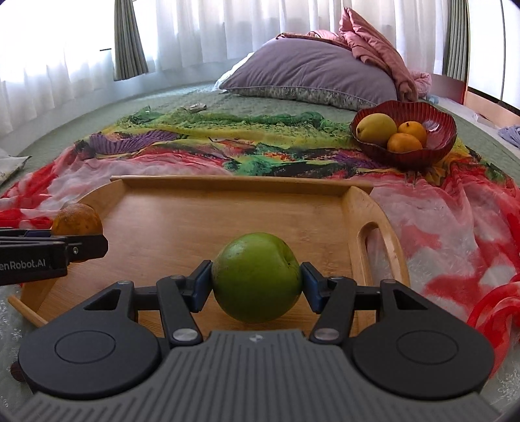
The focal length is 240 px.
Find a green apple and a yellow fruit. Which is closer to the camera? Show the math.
Green apple: pixel (256, 276), depth ~ 11.3 cm
Yellow fruit: pixel (375, 128), depth ~ 38.4 cm
Depths: 11.3 < 38.4
Closer to the camera: green apple
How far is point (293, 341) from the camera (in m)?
0.054
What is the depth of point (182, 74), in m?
1.471
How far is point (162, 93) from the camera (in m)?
1.269
